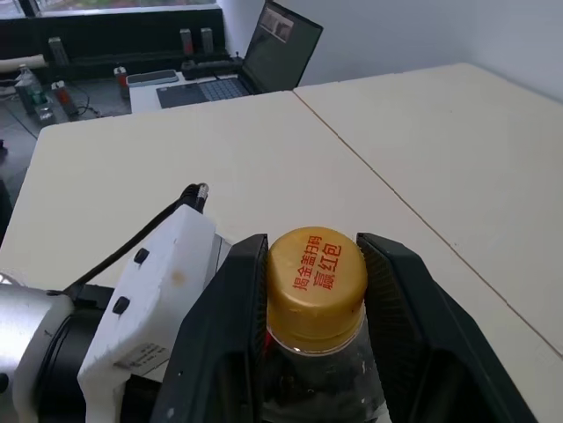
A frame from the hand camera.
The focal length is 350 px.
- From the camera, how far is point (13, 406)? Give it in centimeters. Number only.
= 11
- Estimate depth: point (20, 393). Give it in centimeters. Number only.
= 11
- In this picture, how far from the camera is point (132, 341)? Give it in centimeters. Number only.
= 9
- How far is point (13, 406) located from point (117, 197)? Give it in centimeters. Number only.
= 31
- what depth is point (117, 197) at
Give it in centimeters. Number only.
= 39
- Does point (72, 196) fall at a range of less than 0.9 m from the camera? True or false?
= true
